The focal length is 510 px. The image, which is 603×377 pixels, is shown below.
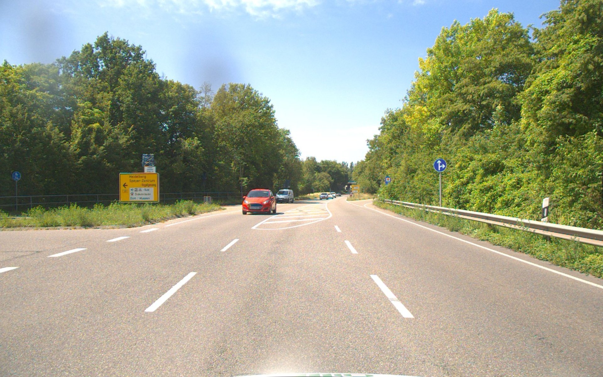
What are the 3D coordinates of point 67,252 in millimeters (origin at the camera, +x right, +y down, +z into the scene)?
(-5507, 1468, 11717)

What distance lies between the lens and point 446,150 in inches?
1223

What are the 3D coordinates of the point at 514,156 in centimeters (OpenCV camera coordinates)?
(991, -131, 2412)

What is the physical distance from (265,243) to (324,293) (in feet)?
22.3

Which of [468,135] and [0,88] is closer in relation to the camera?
[468,135]

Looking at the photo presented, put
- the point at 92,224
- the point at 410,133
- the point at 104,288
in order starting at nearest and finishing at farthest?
the point at 104,288 < the point at 92,224 < the point at 410,133

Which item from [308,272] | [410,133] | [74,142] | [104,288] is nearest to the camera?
[104,288]

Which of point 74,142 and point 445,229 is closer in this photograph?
point 445,229

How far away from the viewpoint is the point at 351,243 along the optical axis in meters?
13.8

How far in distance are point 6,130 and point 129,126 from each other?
44.5ft

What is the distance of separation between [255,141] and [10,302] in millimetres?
67925

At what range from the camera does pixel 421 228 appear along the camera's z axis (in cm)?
1917

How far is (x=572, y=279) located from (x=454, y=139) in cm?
2164

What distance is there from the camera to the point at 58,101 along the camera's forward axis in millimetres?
40727

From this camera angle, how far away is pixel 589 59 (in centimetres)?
1543

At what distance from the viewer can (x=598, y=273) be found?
9.15 m

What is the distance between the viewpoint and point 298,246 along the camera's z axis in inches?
527

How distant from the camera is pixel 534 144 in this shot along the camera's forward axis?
19.8 meters

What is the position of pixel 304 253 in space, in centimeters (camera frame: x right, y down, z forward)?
(-5, 149, 1177)

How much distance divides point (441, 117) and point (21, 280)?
3093 centimetres

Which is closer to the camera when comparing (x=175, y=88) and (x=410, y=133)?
(x=410, y=133)

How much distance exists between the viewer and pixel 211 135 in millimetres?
63776

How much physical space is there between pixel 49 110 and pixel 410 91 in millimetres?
29458
